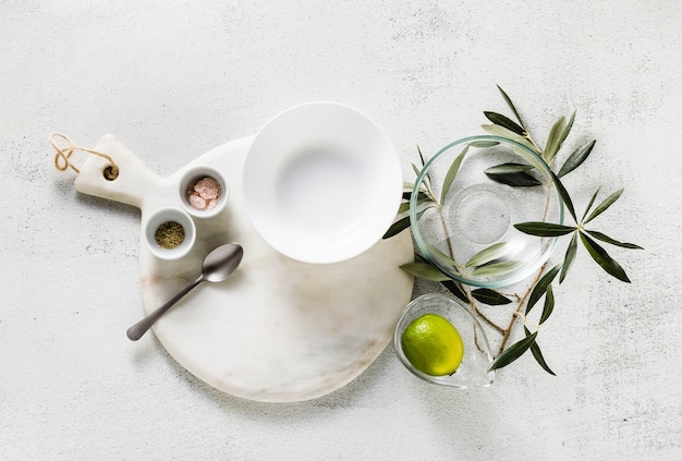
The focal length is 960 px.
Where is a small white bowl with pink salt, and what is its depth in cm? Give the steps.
Position in the image: (203, 192)
Edge pixels: (195, 167), (210, 217)
Span in the image = sqrt((210 - 195)^2 + (217 - 167)^2) = 52 px
Real span: about 6.2 cm
Distance = focal length * real span / span in the image = 960 * 6.2 / 52 = 114.5 cm
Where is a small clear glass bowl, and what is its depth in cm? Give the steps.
Position in the image: (484, 211)
Edge pixels: (484, 135), (485, 287)
Span in the image = sqrt((485 - 484)^2 + (287 - 135)^2) = 152 px
Real span: about 17.2 cm
Distance = focal length * real span / span in the image = 960 * 17.2 / 152 = 108.6 cm
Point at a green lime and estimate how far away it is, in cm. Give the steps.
Position in the image: (433, 346)
Edge pixels: (411, 323), (455, 369)
Span in the image = sqrt((455 - 411)^2 + (369 - 323)^2) = 64 px
Real span: about 7.4 cm
Distance = focal length * real span / span in the image = 960 * 7.4 / 64 = 111.0 cm
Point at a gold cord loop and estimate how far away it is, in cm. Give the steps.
Position in the image: (71, 149)
Edge pixels: (50, 143), (118, 172)
Span in the image = sqrt((118 - 50)^2 + (172 - 143)^2) = 74 px
Real span: about 8.9 cm
Distance = focal length * real span / span in the image = 960 * 8.9 / 74 = 115.5 cm
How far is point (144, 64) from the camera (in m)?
1.173
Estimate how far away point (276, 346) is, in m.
1.135
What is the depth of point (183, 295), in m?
1.122
